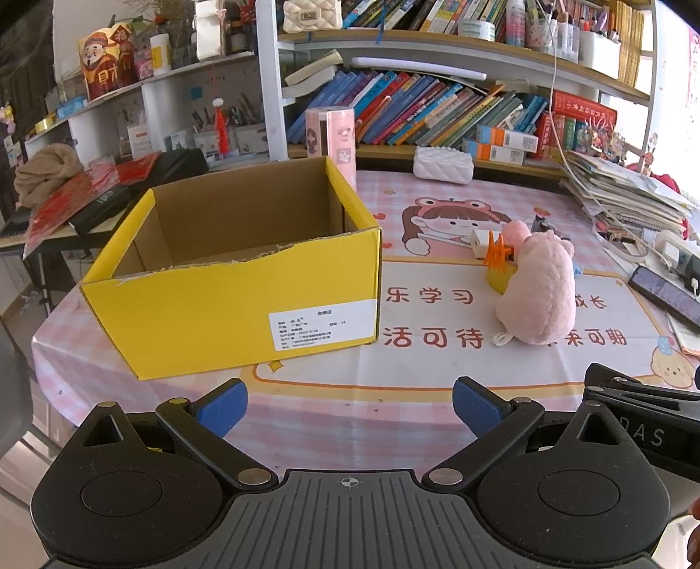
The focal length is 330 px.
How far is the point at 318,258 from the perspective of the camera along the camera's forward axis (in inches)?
8.92

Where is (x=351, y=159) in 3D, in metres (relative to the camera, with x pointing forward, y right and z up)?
(0.513, -0.002, 0.240)

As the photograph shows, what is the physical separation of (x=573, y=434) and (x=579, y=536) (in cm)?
3.6

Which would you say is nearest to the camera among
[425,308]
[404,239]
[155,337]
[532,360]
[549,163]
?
[155,337]

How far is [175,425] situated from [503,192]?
0.698 metres

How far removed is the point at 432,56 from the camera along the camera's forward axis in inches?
24.03

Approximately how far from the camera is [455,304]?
13.31 inches

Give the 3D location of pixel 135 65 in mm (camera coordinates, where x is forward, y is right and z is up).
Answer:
(599, -628, 685)

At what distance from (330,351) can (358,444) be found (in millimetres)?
87

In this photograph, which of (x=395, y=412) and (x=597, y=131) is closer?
(x=395, y=412)

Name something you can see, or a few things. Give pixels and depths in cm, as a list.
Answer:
- yellow cardboard box [236, 280]: 22.1 cm

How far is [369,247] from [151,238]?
0.910 feet

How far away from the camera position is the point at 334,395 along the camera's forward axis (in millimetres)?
258

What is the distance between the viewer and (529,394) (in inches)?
9.75

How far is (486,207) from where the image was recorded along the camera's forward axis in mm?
539

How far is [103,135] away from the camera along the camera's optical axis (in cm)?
83.9

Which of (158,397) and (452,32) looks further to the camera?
(452,32)

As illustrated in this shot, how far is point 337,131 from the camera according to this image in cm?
46.9
